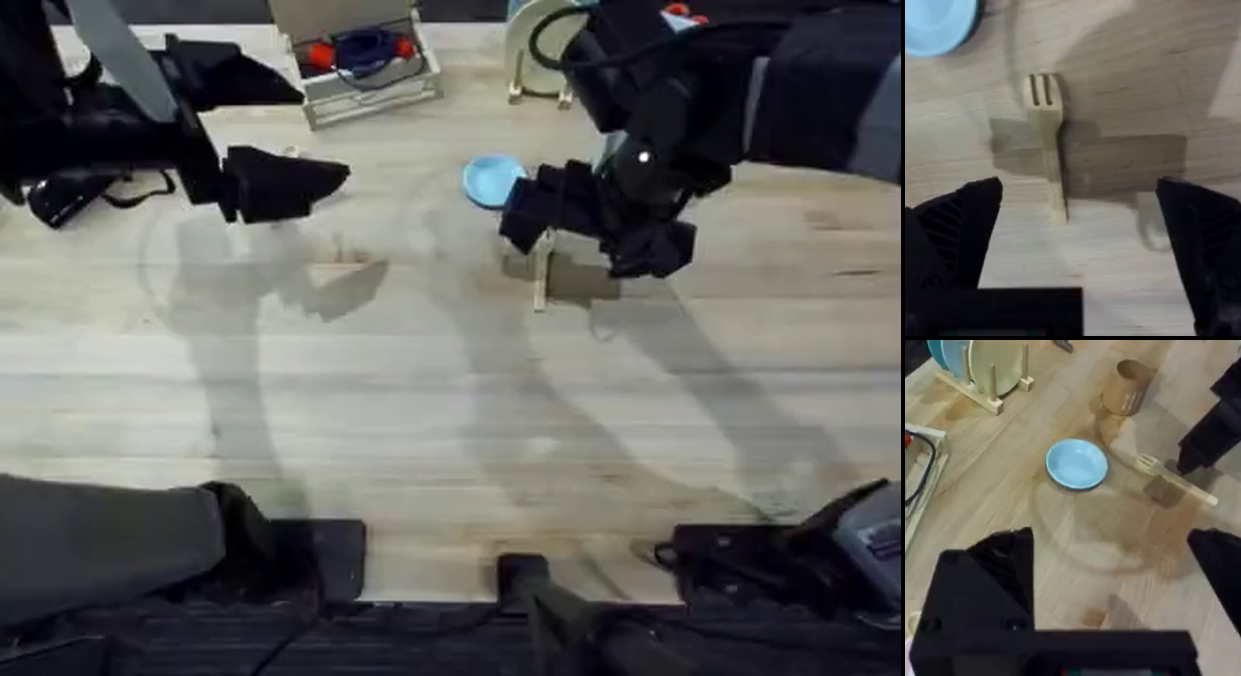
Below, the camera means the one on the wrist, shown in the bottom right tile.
A grasp on the light-blue plate located at <1077, 464> requires a jaw opening of about 81mm.
